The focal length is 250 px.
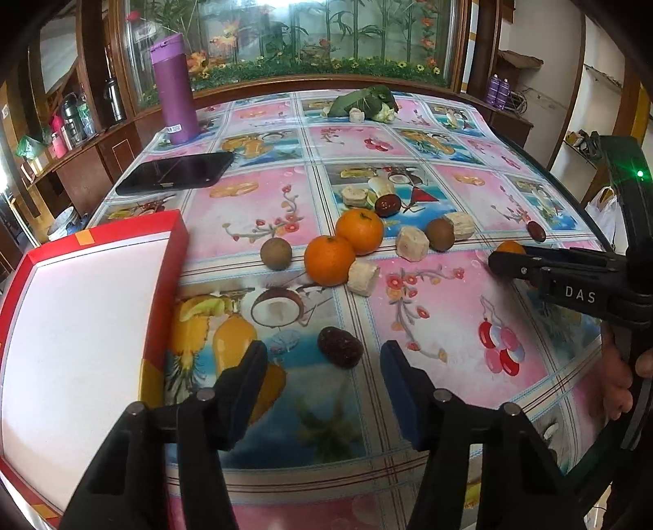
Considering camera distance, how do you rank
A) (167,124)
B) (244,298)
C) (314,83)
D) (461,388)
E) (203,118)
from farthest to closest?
(314,83) → (203,118) → (167,124) → (244,298) → (461,388)

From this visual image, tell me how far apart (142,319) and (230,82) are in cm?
131.2

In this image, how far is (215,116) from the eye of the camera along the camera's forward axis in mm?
420

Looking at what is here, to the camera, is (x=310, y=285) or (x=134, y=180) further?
(x=134, y=180)

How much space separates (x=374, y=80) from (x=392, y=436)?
1.377 m

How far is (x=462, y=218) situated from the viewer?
0.183m

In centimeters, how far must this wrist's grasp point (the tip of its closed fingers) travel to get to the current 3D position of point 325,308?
3.3

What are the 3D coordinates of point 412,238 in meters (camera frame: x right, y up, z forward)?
(0.065, 0.031, 0.175)

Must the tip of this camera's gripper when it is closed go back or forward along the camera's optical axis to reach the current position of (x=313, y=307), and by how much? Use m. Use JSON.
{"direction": "forward", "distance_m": 0.029}

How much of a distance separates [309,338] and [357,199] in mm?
131

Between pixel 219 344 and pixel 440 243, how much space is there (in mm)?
176

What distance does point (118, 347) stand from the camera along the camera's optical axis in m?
0.128

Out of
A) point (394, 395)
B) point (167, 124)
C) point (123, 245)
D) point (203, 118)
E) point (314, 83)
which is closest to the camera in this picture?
point (394, 395)

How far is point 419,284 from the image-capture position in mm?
171

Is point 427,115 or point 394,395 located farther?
point 427,115

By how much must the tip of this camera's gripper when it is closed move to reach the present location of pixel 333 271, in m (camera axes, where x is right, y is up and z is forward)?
(0.006, 0.040, 0.023)

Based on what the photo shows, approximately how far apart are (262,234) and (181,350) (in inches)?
4.40

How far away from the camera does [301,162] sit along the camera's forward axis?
275 millimetres

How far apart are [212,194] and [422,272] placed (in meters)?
0.221

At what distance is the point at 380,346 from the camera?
144mm

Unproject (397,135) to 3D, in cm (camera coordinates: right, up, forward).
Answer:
(12.2, 24.0, 35.1)

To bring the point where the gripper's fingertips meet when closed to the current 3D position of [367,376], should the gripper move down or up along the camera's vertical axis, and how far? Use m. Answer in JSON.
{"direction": "down", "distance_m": 0.019}

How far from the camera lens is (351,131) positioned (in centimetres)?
35.0

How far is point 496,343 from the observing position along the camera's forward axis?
0.461 feet

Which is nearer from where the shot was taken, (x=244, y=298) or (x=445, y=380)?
(x=445, y=380)

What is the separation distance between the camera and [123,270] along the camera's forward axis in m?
0.168

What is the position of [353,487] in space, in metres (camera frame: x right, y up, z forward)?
(0.015, -0.104, 0.094)
